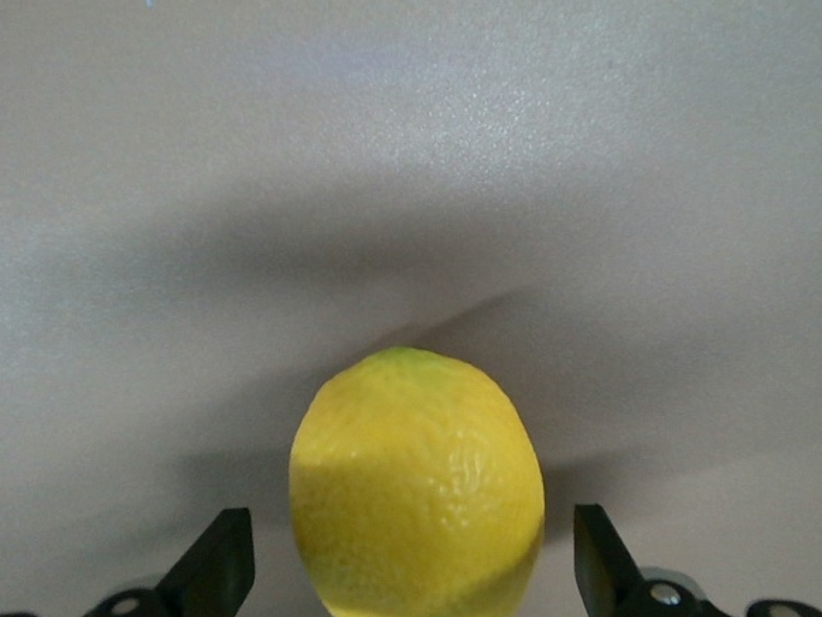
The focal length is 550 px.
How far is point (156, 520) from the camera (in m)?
0.173
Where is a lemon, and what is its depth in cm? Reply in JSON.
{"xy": [416, 490], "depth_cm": 12.4}
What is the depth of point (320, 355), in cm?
16.1
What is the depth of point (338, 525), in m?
0.128
